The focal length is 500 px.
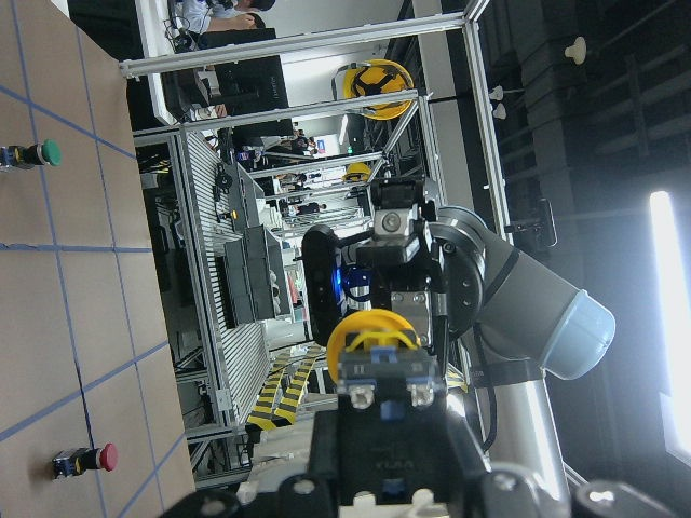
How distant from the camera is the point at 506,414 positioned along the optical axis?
1.669ft

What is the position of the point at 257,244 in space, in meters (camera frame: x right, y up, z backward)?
(-0.384, 0.070, -2.111)

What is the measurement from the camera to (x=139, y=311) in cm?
112.6

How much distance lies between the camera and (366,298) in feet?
1.139

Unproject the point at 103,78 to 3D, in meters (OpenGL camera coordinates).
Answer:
(-0.558, 0.416, -1.136)

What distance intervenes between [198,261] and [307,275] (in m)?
1.593

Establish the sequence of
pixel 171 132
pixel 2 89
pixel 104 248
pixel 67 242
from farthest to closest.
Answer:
pixel 171 132
pixel 104 248
pixel 67 242
pixel 2 89

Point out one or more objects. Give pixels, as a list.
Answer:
- button (373, 343)

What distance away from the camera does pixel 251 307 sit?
210.8cm

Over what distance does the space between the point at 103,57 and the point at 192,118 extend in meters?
0.876

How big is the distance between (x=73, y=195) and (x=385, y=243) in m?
0.866

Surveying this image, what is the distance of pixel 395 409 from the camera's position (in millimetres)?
144

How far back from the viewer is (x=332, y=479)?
0.118 meters

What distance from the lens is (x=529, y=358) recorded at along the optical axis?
0.487 m

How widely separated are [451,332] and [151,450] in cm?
96.8

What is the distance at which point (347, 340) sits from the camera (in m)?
0.180

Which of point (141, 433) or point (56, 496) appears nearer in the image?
point (56, 496)

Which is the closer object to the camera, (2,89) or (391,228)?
(391,228)
